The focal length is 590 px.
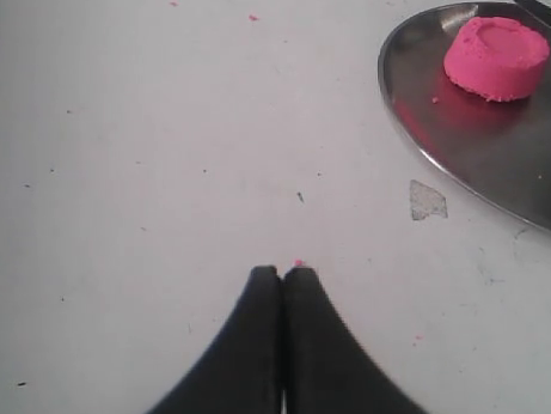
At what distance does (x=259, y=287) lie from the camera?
106 millimetres

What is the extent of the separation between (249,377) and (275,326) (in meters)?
0.015

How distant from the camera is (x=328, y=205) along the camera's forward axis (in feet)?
1.057

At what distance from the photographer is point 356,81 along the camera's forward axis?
40.5cm

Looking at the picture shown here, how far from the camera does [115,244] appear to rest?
287 mm

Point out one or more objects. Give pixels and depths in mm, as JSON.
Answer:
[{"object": "table", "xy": [74, 133], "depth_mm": 334}]

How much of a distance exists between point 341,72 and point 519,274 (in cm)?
18.2

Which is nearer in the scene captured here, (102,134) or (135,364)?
(135,364)

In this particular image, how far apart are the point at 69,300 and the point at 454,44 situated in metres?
0.304

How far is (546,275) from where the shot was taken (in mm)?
310

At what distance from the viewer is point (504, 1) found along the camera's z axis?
51.7 cm

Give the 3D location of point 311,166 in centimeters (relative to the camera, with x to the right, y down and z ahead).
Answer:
(2.1, -2.3, 34.1)

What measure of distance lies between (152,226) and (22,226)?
61 millimetres

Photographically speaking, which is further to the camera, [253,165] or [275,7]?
[275,7]

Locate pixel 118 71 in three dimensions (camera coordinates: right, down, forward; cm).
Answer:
(-10.2, -8.8, 37.9)

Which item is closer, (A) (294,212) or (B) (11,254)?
(B) (11,254)

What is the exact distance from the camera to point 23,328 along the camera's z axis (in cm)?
25.4

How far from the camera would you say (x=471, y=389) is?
0.262 metres
